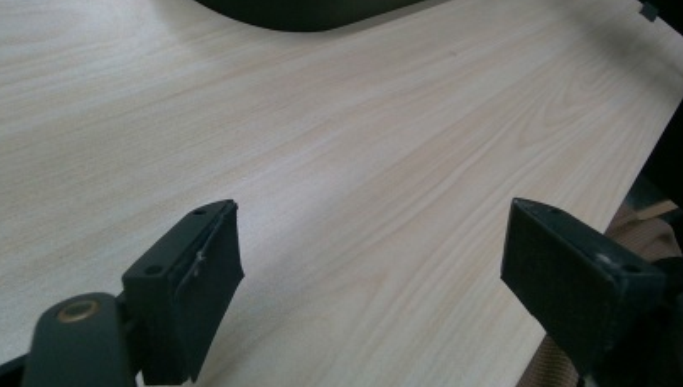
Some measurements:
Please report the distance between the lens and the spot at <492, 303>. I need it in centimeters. Somewhere near 17.0 cm.
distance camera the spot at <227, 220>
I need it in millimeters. It's 89 mm away.
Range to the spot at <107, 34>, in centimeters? The depth is 17.1 cm.
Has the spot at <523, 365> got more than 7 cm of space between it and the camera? Yes.
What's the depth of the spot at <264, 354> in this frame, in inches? Maybe 5.0 in.
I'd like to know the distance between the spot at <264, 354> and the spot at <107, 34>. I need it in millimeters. Roughly 162 mm.
